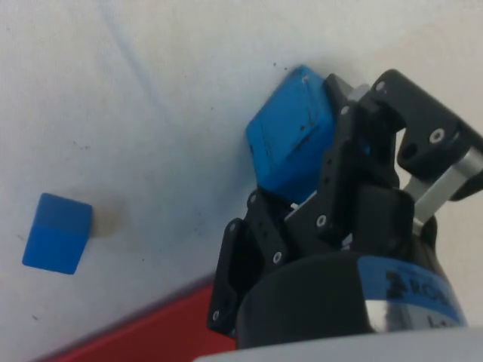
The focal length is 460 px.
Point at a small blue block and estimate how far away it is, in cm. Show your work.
Pixel: (58, 232)
Edge pixels: (49, 270), (70, 199)
Span in pixels = sqrt((70 - 49)^2 + (270 - 199)^2) = 74 px
Actual span ≈ 4.0 cm
Distance = focal length * actual span / span in pixels = 460 * 4.0 / 74 = 24.9 cm
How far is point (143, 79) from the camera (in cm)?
23.0
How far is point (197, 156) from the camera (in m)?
0.261
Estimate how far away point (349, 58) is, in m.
0.245
